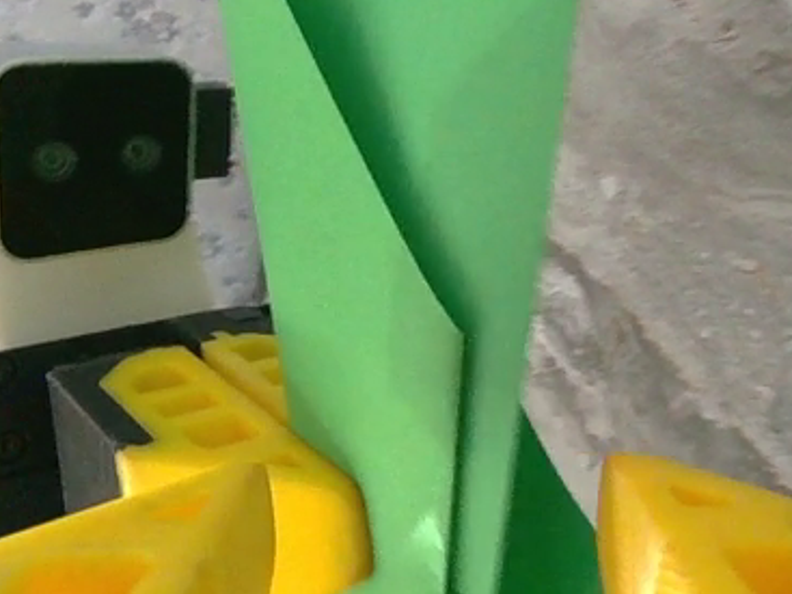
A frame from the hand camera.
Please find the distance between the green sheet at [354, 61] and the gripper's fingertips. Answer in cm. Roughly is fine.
5 centimeters in a straight line.
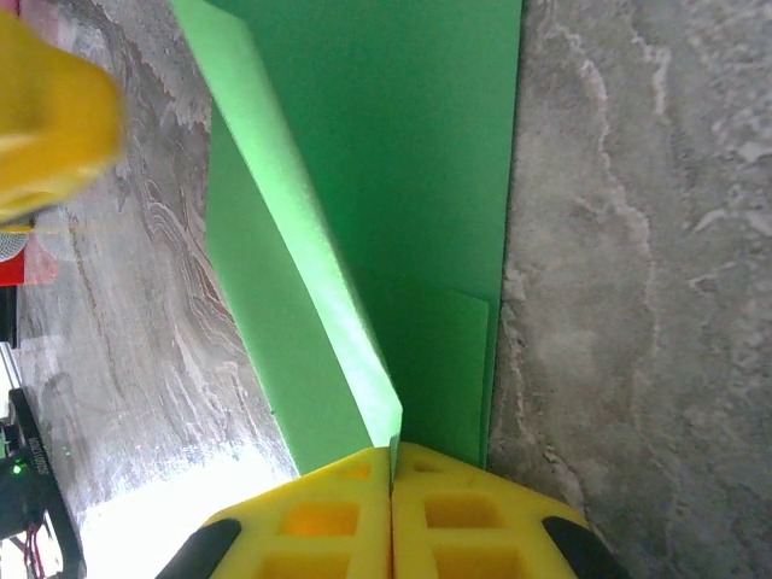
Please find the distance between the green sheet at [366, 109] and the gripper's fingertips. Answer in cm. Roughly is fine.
7 centimeters in a straight line.
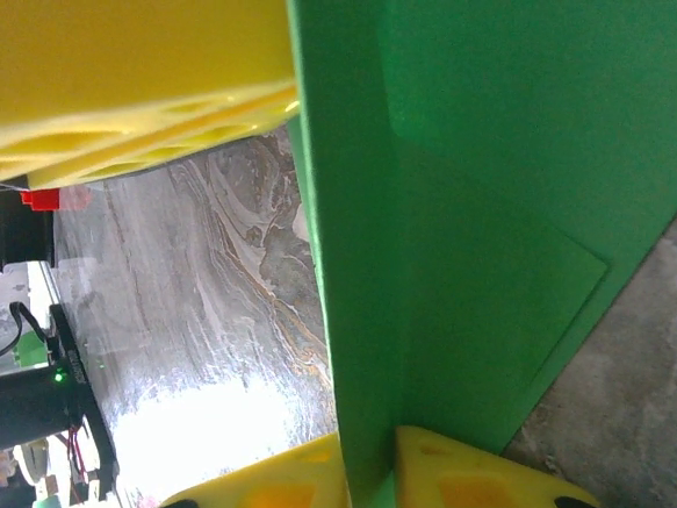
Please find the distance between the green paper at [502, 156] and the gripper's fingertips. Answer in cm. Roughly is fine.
6 centimeters in a straight line.
